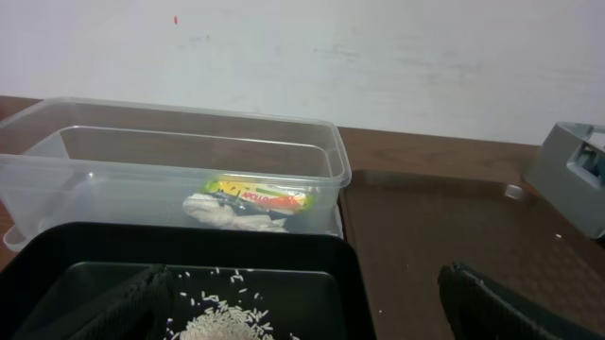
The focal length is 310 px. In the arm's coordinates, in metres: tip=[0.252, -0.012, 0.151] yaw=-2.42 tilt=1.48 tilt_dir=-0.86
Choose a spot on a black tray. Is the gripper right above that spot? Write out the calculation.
Black tray: at (82, 256)
Where the gripper would land: below the picture
Offset right in the picture ~ -0.184 m
Offset up in the picture ~ 0.134 m
Picture right, in the arm's axes = (cos(yaw), sin(yaw)) = (cos(-2.42), sin(-2.42)) = (-0.751, -0.661)
Picture up, in the arm's axes = (-sin(yaw), cos(yaw)) = (0.661, -0.751)
Move = offset right * picture right + offset up * picture up = -0.184 * (-0.751, -0.661) + 0.134 * (0.661, -0.751) = (0.227, 0.021) m
Goal = tip + move = (0.252, -0.012) + (0.227, 0.021) = (0.479, 0.009) m
Length of the move = sqrt(0.227**2 + 0.021**2) = 0.228 m
Lined up (within 0.02 m)? 0.228 >= 0.02, so no
